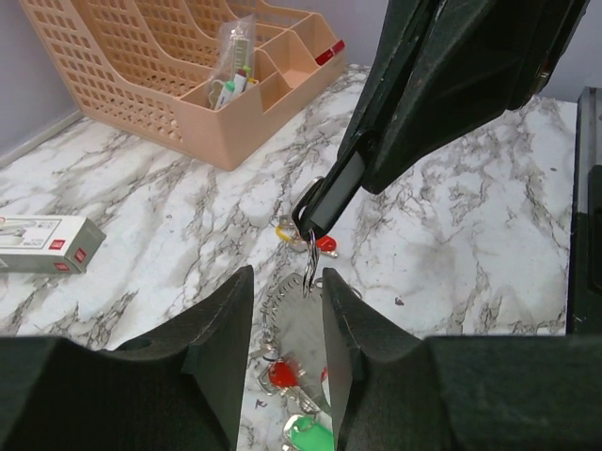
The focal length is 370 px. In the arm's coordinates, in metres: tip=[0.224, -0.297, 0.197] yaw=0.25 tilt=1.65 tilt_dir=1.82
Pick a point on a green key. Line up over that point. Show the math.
Green key: pixel (308, 436)
Spot straight below the gripper: (309, 420)
Gap right in the picture ≈ -0.002 m
Gap up in the picture ≈ -0.011 m
Picture right, in the arm's axes = (cos(yaw), sin(yaw)) = (cos(0.25), sin(0.25)) = (0.969, 0.247)
Picture up, in the arm's axes = (-sin(yaw), cos(yaw)) = (-0.247, 0.969)
Move = gap right × picture right + gap up × picture up = -0.002 × (0.969, 0.247) + (-0.011) × (-0.247, 0.969) = (0.001, -0.011) m
Target = tip + move = (0.224, -0.297) + (0.001, -0.011) = (0.225, -0.308) m
Length of the move = √(0.001² + (-0.011)²) = 0.011 m
Already lined up (within 0.02 m)? 0.011 < 0.02, so yes
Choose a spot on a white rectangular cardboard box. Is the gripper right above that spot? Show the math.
White rectangular cardboard box: pixel (53, 244)
Spot straight below the gripper: (309, 420)
Gap right in the picture ≈ -0.255 m
Gap up in the picture ≈ 0.155 m
Picture right, in the arm's axes = (cos(yaw), sin(yaw)) = (cos(0.25), sin(0.25)) = (0.969, 0.247)
Picture up, in the arm's axes = (-sin(yaw), cos(yaw)) = (-0.247, 0.969)
Move = gap right × picture right + gap up × picture up = -0.255 × (0.969, 0.247) + 0.155 × (-0.247, 0.969) = (-0.285, 0.087) m
Target = tip + move = (0.224, -0.297) + (-0.285, 0.087) = (-0.061, -0.210) m
Length of the move = √((-0.285)² + 0.087²) = 0.298 m
Lined up (within 0.02 m)? 0.298 ≥ 0.02, so no
